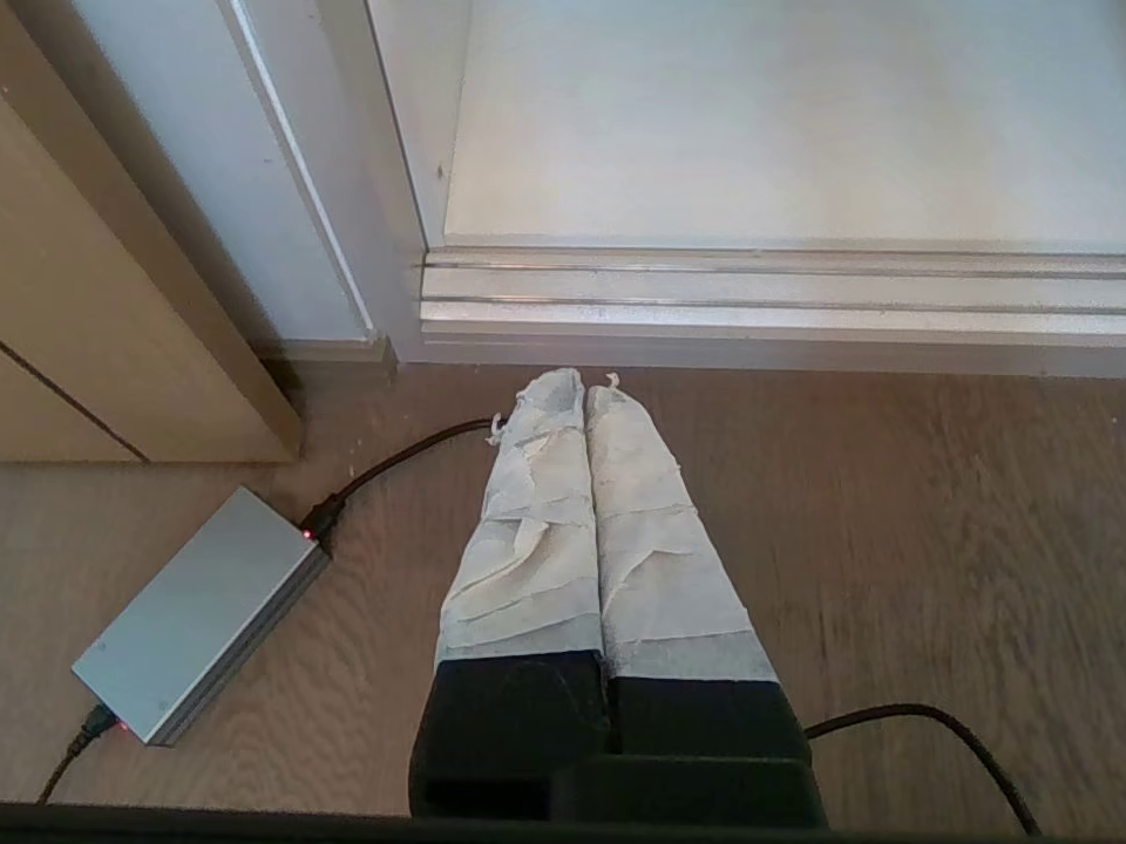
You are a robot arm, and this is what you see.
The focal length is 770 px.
The grey box is roughly eleven centimetres across.
The object referred to as the grey box is roughly twenty-one centimetres long.
